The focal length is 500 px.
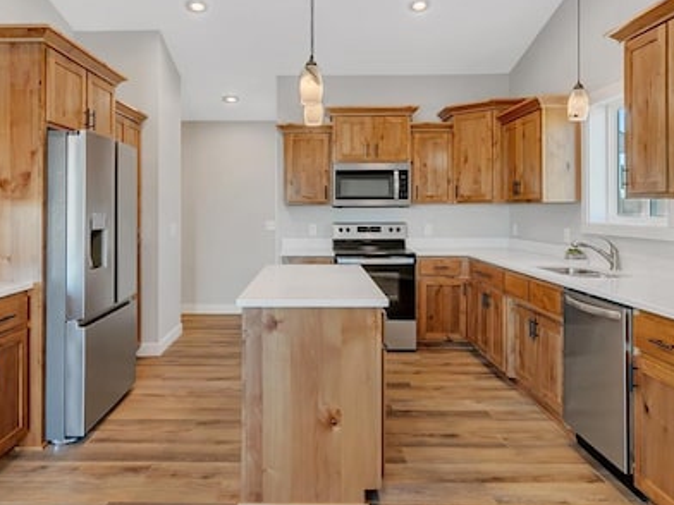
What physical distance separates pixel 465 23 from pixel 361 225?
7.20 ft

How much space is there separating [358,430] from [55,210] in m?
2.04

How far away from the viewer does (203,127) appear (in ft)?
20.2

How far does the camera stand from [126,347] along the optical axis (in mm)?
3481

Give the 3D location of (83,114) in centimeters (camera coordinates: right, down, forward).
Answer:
(-165, -91, 309)

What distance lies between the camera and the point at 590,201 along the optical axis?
393 cm

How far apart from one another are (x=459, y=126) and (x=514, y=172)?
77cm

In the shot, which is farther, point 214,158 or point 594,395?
point 214,158

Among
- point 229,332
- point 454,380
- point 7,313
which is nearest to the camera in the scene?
point 7,313

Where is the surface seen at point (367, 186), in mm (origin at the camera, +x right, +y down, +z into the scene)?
(295, -685, 4983)

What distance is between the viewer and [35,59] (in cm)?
260

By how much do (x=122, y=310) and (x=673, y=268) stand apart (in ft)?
11.3

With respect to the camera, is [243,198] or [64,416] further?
[243,198]

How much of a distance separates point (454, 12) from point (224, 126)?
10.3 feet

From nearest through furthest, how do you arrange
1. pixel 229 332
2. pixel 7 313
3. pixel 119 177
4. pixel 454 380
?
pixel 7 313
pixel 119 177
pixel 454 380
pixel 229 332

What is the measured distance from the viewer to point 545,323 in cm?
335

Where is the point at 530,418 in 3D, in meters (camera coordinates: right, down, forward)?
(1.23, 1.04, 3.34)

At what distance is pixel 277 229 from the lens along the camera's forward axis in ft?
17.3

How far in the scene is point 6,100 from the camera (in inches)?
103

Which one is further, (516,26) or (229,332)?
(229,332)

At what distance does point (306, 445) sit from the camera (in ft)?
7.40

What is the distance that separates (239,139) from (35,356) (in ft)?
13.1

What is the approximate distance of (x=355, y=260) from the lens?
15.5 ft
